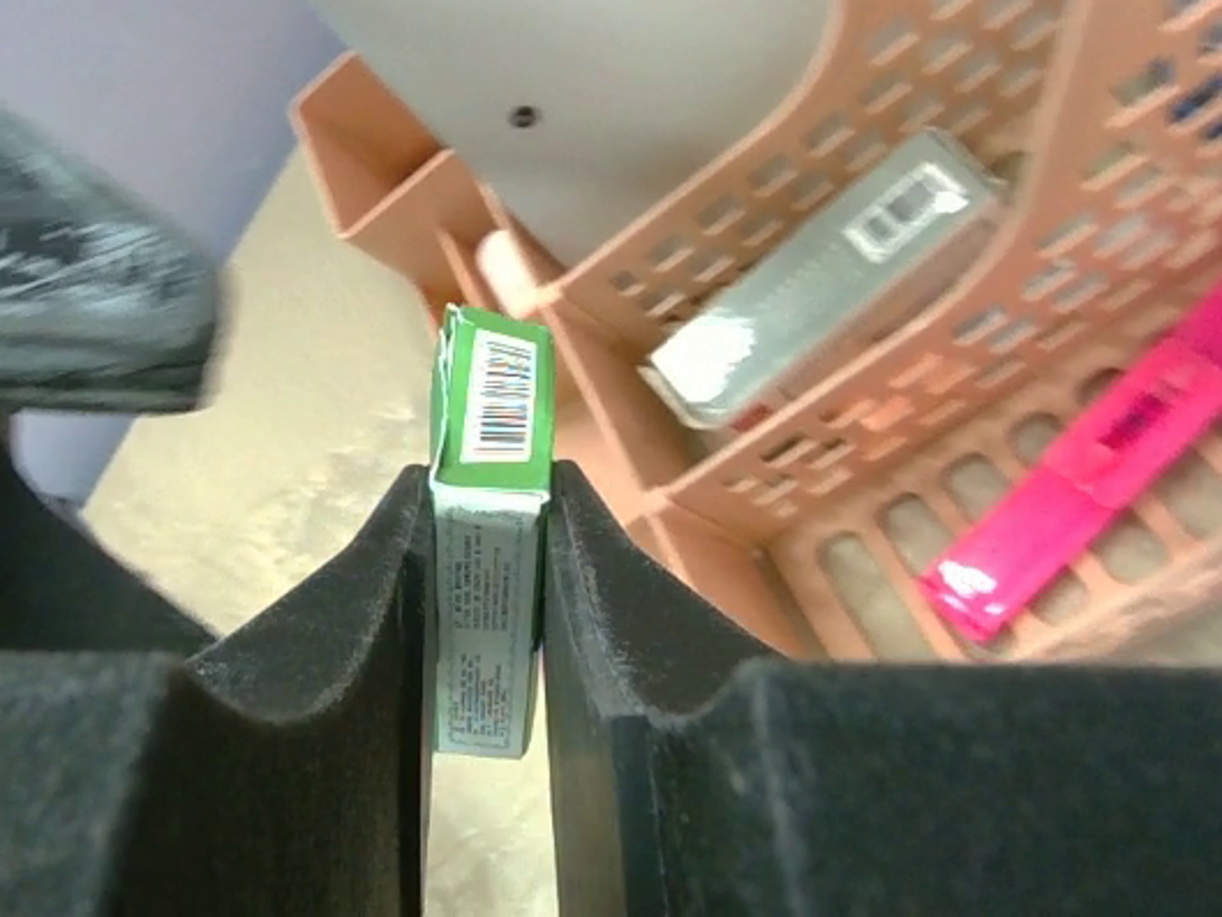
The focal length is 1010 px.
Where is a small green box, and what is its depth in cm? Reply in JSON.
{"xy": [493, 391], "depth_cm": 13.0}
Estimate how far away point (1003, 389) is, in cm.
31.5
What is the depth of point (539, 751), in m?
0.375
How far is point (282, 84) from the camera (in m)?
0.575
